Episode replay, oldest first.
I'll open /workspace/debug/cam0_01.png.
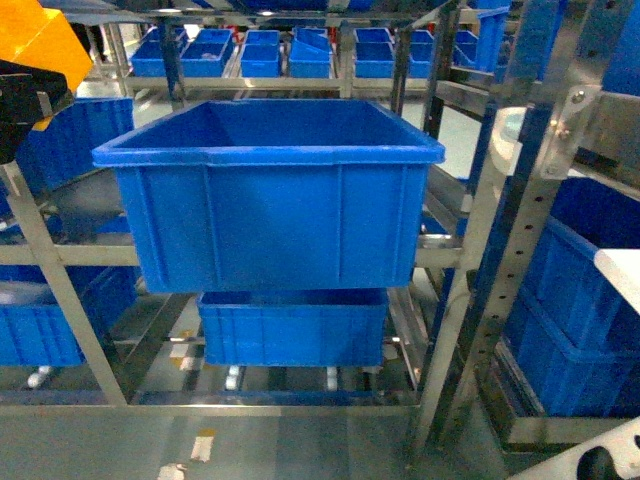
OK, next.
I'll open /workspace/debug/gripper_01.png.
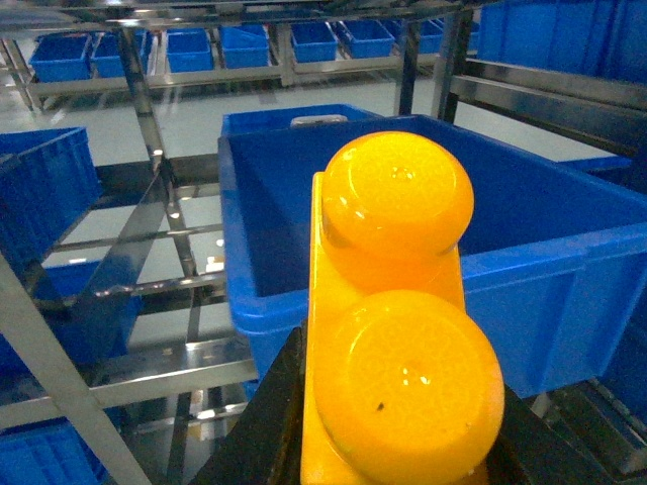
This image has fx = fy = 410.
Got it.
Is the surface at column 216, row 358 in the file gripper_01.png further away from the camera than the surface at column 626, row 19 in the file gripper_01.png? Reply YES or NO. NO
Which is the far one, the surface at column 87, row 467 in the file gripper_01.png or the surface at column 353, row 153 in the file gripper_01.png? the surface at column 87, row 467 in the file gripper_01.png
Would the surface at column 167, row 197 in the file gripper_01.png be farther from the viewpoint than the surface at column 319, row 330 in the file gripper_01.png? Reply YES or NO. YES
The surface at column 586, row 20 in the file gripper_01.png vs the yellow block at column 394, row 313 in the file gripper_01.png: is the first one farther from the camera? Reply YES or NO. YES
